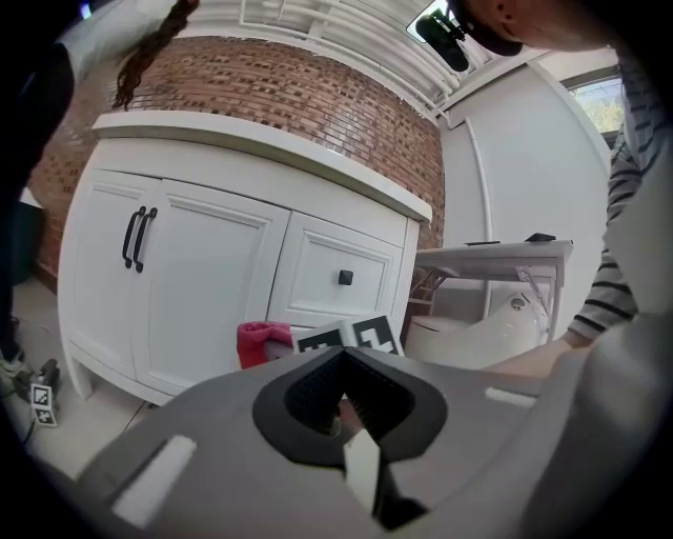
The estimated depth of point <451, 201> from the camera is 116.8 centimetres.
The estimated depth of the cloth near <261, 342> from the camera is 21.7 centimetres.
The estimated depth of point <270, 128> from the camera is 24.0 centimetres.
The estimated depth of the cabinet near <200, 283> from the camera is 24.3 centimetres.
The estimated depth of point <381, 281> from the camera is 38.6 centimetres.
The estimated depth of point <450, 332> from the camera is 53.8 centimetres.
